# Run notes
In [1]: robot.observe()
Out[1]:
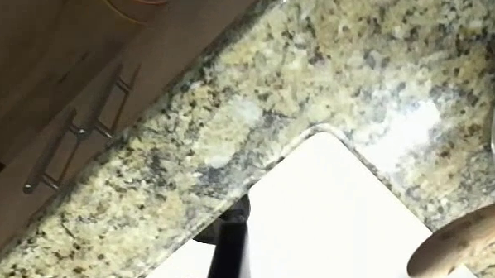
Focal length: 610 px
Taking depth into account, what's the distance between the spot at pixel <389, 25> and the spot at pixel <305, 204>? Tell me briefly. I'd say 28 cm.
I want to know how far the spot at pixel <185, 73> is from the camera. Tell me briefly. The depth is 43 cm.
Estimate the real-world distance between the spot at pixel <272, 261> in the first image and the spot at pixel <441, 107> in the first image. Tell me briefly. roughly 32 cm
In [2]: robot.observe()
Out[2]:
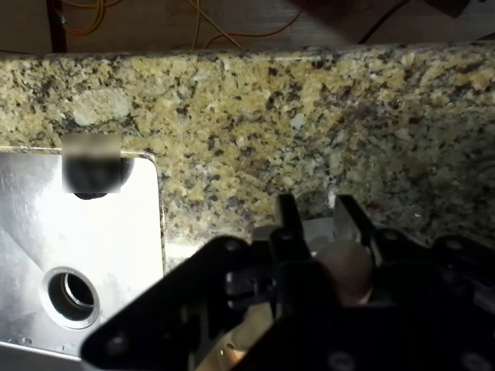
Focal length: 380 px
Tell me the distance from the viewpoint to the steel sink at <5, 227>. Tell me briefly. Around 63 cm.
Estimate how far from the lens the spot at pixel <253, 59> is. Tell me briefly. The spot at pixel <253, 59> sits about 30 cm away.
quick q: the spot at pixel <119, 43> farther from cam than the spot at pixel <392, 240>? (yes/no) Yes
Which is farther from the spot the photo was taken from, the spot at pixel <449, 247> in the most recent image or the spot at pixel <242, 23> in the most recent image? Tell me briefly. The spot at pixel <242, 23> in the most recent image is farther.
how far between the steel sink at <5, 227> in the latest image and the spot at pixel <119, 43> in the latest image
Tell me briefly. Somewhere around 80 cm.
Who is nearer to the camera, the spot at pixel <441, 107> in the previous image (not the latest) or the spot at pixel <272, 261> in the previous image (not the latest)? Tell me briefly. The spot at pixel <441, 107> in the previous image (not the latest) is the nearer one.
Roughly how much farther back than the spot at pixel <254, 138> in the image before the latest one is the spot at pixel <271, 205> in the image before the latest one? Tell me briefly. 21 cm behind.
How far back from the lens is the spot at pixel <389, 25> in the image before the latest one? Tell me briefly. Estimated at 41 cm.
